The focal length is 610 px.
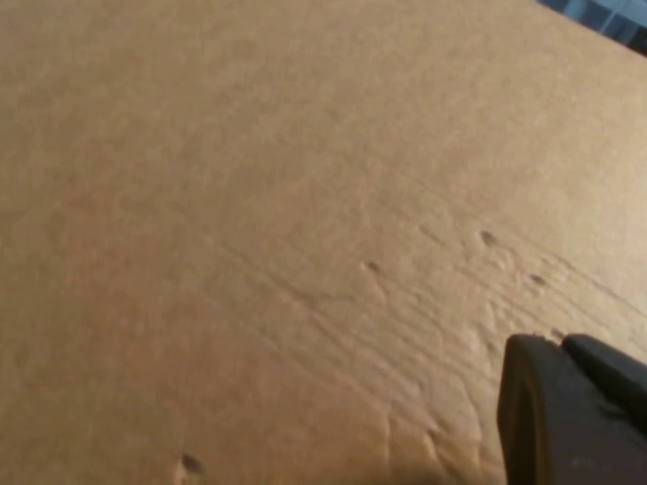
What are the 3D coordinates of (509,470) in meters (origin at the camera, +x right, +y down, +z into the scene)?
(0.035, 0.040, 0.111)

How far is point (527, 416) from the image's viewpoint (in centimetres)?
9.9

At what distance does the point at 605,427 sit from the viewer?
81 millimetres

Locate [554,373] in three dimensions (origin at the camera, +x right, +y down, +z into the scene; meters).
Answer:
(0.037, 0.019, 0.096)

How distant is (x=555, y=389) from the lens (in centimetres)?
9.1

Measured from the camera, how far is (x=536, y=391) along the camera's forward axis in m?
0.09

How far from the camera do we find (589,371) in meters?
0.10

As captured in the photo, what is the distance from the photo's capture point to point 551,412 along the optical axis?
0.277 ft

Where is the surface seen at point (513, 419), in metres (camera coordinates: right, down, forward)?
(0.035, 0.030, 0.109)

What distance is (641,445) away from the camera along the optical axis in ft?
0.25

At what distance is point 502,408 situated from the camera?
0.389 feet

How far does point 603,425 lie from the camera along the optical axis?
0.267 feet
